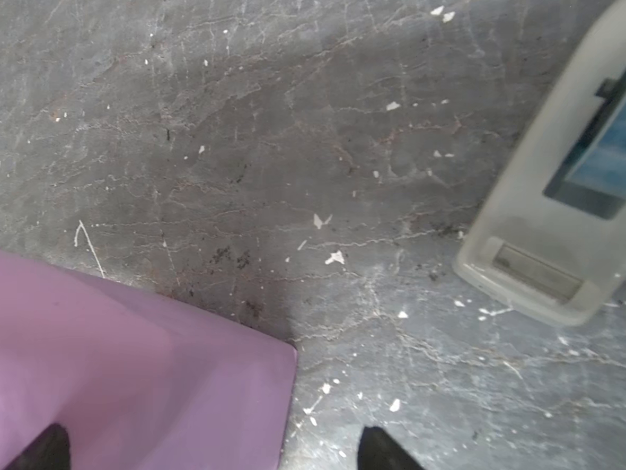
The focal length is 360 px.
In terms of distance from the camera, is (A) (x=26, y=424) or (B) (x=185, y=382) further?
(B) (x=185, y=382)

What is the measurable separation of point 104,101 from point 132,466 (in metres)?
0.332

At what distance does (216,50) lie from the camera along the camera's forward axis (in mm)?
280

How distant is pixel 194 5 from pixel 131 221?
18.5cm

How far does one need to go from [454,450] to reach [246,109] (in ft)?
0.755

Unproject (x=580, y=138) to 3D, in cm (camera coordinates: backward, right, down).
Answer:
(-16.6, 9.5, -3.4)

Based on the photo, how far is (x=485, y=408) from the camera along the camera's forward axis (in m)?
0.199

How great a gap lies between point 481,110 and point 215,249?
0.176 m

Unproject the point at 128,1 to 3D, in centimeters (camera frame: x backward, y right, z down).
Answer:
(-32.5, -18.4, -22.1)

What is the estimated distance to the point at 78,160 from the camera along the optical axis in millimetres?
322

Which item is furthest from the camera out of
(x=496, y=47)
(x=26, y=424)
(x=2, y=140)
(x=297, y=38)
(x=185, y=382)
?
(x=2, y=140)

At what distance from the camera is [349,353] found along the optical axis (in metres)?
0.219

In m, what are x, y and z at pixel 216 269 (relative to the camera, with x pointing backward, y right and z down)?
(-0.254, -0.072, 0.024)

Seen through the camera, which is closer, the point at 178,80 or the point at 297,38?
the point at 297,38

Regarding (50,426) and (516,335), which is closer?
(50,426)

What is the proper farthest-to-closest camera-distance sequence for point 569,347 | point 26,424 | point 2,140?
1. point 2,140
2. point 569,347
3. point 26,424

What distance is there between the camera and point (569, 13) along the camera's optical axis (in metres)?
0.213

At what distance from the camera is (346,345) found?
0.723ft

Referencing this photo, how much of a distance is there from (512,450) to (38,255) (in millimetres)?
410

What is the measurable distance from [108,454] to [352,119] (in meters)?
0.210

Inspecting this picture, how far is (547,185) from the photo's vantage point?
173mm

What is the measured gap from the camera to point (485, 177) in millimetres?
212

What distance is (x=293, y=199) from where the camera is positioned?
0.796 feet
